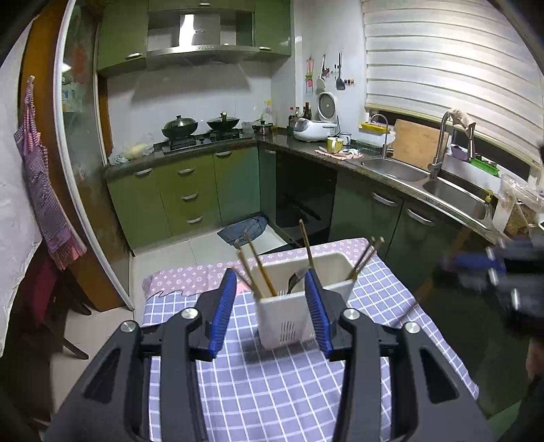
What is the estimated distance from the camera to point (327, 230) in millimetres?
1252

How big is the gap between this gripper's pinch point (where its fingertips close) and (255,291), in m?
0.11

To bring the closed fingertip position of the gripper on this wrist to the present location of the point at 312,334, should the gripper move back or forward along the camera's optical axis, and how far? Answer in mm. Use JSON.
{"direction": "forward", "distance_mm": 189}

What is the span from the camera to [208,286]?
44.7cm

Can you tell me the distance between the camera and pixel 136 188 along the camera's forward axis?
133.6 cm

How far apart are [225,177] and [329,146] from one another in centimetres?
91.9

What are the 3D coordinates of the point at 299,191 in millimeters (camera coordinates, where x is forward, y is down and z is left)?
(1384, -213, -201)

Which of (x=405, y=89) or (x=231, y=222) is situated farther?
(x=231, y=222)

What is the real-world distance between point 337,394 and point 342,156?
1.11m

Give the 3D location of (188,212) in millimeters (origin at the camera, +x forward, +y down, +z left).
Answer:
(1674, -90, 682)

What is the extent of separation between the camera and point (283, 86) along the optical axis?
1818 mm

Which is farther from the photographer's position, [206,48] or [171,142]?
[171,142]

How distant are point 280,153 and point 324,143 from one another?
33.6cm

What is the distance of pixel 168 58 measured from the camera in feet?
3.77

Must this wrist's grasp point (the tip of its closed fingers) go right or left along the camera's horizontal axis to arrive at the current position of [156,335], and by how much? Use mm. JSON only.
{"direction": "left", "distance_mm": 46}

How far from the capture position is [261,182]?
1.85 meters

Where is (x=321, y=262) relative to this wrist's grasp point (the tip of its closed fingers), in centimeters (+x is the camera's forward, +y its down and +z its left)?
(17.2, 2.3, -7.8)

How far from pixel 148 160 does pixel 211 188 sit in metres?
0.57

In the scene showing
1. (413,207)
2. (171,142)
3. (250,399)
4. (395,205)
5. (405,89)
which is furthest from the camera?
(171,142)

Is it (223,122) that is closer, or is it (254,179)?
(223,122)

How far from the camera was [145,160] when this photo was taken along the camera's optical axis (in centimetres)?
130.6

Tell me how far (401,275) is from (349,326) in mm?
969

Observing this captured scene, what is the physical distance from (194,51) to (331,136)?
4.245ft

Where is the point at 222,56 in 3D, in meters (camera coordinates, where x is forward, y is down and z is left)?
(1.367, -1.464, 0.411)

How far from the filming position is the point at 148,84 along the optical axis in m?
1.37

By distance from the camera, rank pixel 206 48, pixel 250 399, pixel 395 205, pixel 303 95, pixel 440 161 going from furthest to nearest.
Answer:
pixel 303 95, pixel 206 48, pixel 440 161, pixel 395 205, pixel 250 399

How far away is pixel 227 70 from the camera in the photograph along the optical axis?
1.68 m
